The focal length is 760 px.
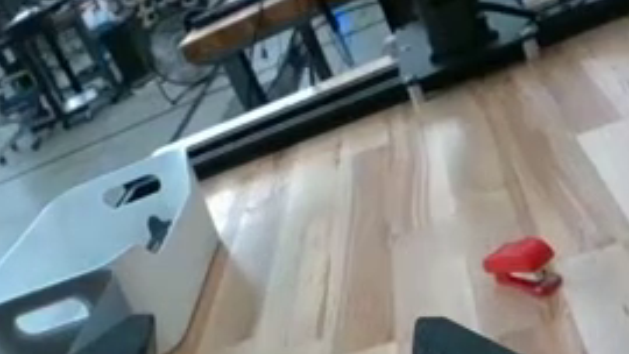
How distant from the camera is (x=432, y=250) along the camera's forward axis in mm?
491

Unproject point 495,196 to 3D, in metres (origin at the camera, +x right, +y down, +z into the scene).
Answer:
(0.117, 0.014, 0.517)

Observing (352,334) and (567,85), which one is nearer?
(352,334)

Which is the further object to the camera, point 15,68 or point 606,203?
point 15,68

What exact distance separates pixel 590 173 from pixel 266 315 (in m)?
0.225

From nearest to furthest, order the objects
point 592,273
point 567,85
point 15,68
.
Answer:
point 592,273 < point 567,85 < point 15,68

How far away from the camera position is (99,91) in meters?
5.122

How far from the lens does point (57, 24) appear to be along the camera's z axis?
497.2 centimetres

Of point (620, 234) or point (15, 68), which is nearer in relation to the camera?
point (620, 234)

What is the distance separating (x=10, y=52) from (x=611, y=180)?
5065 mm

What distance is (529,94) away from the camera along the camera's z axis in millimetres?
646

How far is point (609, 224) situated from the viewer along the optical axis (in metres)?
0.438

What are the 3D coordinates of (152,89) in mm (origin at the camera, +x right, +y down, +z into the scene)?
(-1116, -592, 5126)

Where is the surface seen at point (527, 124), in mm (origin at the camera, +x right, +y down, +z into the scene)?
(159, -38, 597)

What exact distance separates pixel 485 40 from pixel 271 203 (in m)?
0.259

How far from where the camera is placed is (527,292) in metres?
0.412

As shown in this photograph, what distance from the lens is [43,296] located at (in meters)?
0.472

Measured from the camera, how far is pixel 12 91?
5.016m

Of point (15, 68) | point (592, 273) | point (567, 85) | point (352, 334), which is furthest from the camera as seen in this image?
point (15, 68)

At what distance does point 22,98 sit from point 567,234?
200.92 inches

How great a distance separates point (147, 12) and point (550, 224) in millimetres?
4907

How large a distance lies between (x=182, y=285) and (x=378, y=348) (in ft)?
0.573

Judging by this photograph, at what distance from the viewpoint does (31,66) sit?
499.1 centimetres
